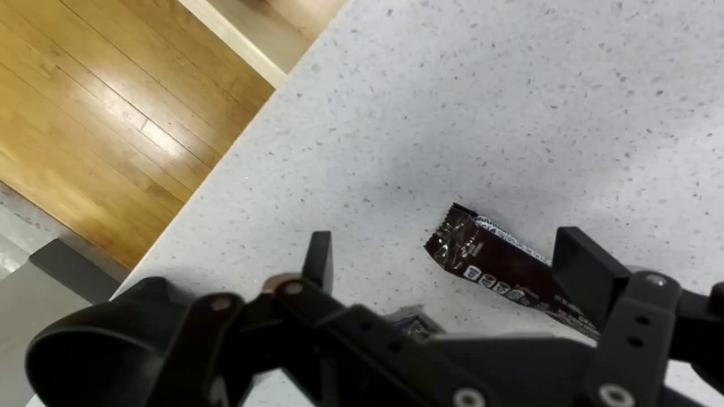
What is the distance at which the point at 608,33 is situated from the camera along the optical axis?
0.17m

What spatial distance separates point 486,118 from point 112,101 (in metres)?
1.33

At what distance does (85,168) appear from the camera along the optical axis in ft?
4.44

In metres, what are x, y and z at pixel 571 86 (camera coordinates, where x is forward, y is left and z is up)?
(0.187, -0.093, 0.053)

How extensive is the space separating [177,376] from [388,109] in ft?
0.50

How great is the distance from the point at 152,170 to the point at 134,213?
194mm

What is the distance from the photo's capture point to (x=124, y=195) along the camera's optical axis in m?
1.37

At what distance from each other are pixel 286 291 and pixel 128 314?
0.568 feet

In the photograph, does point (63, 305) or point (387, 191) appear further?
point (63, 305)

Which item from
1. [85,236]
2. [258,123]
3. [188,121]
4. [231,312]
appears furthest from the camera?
[85,236]

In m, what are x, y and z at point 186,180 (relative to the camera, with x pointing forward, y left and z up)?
(1.301, 0.558, 0.072)

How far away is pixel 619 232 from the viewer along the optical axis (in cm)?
21.7

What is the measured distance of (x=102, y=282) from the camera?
147.7 cm

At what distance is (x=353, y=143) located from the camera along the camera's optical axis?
8.51 inches

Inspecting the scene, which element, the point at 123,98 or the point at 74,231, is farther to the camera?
the point at 74,231

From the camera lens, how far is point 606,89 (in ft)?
0.61

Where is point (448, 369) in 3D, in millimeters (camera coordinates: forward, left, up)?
(77, -15, -31)

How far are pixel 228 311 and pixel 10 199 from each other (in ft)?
6.01

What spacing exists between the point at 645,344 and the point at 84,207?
1680mm

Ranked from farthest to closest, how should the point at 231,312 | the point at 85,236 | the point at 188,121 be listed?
the point at 85,236 > the point at 188,121 > the point at 231,312

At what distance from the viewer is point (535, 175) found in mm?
209

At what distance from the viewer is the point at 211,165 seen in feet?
4.13

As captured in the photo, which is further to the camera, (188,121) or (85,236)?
(85,236)
